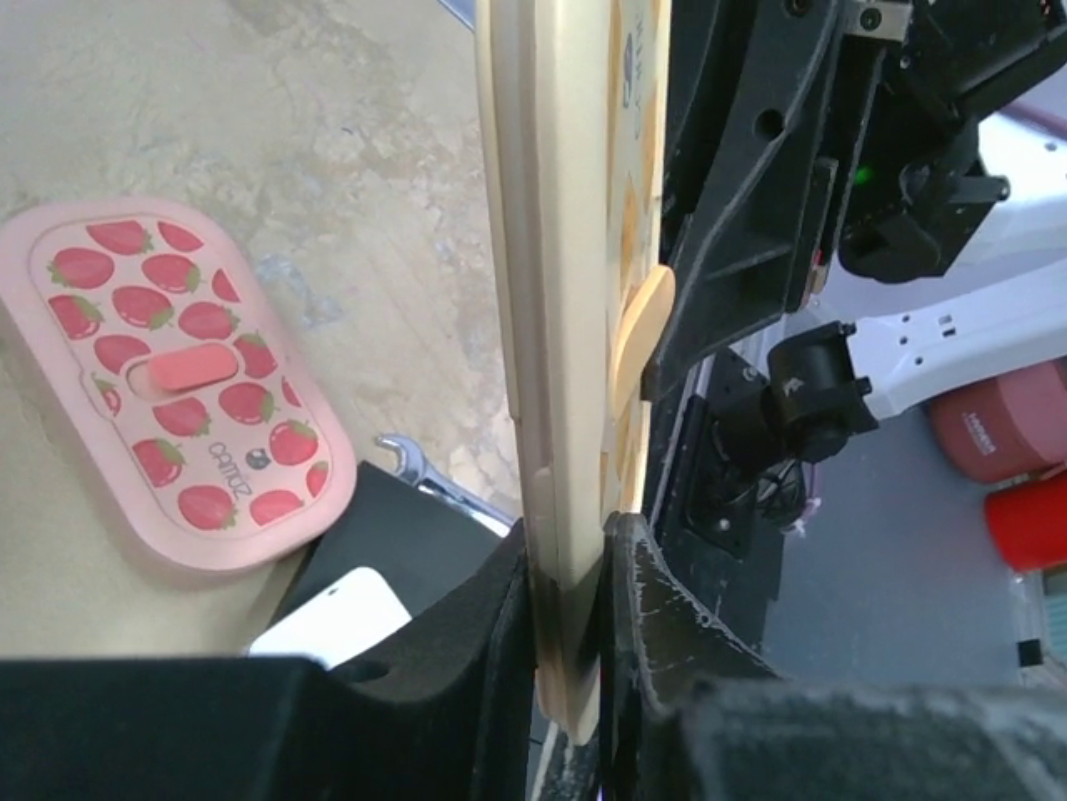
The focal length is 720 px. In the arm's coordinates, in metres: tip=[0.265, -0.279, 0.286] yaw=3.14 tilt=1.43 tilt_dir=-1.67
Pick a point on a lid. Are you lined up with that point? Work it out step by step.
Lid: at (571, 251)
Spot straight below the gripper: (264, 706)
Gap right in the image ≈ -0.045 m (measured parallel to the ground, though from here the point appears right of the landing spot)
Gap up in the image ≈ 0.001 m
Image right, in the arm's axes = (cos(yaw), sin(yaw)) = (cos(3.14), sin(3.14)) = (-1.000, 0.002)
Image up, in the arm's axes = (-sin(yaw), cos(yaw)) = (-0.002, -1.000)
Move = gap right · image right + gap up · image up = -0.045 · (-1.000, 0.002) + 0.001 · (-0.002, -1.000) = (0.045, -0.001) m
New position = tip + move = (0.265, -0.279) + (0.045, -0.001) = (0.310, -0.280) m
Distance to move = √(0.045² + (-0.001)²) = 0.045 m
Lined up (within 0.02 m)? 0.045 ≥ 0.02, so no
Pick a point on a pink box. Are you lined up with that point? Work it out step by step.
Pink box: at (179, 392)
Spot straight below the gripper: (264, 706)
Gap right in the image ≈ -0.078 m
Gap up in the image ≈ 0.119 m
Image right, in the arm's axes = (cos(yaw), sin(yaw)) = (cos(3.14), sin(3.14)) = (-1.000, 0.002)
Image up, in the arm's axes = (-sin(yaw), cos(yaw)) = (-0.002, -1.000)
Move = gap right · image right + gap up · image up = -0.078 · (-1.000, 0.002) + 0.119 · (-0.002, -1.000) = (0.078, -0.119) m
New position = tip + move = (0.265, -0.279) + (0.078, -0.119) = (0.343, -0.398) m
Distance to move = √(0.078² + (-0.119)²) = 0.142 m
Lined up (within 0.02 m)? 0.142 ≥ 0.02, so no
